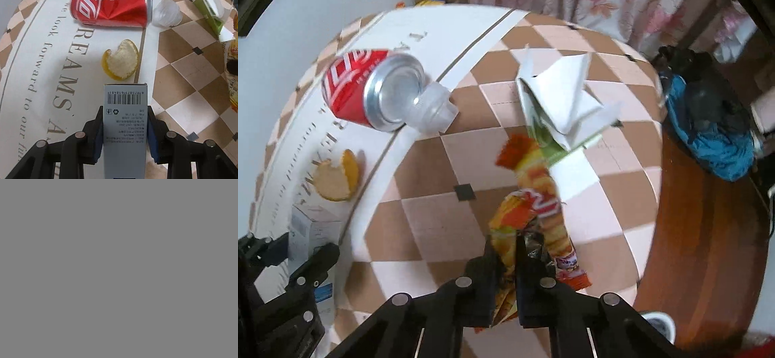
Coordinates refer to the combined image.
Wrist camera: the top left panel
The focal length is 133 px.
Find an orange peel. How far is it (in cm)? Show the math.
Pixel: (121, 63)
Edges: (104, 71), (138, 51)
Size in the image = √((138 - 104)² + (71 - 51)²) = 39 px
Real size ≈ 4.8 cm
Distance from the camera = focal length · real size / size in the image = 133 · 4.8 / 39 = 16.4 cm
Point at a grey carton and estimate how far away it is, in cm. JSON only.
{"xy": [125, 136], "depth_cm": 9.1}
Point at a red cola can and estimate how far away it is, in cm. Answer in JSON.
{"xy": [111, 4], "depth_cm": 14.4}
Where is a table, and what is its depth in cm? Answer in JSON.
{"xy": [178, 79], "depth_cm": 15.8}
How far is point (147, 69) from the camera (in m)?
0.164
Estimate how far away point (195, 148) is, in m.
0.065
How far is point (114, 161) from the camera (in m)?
0.085
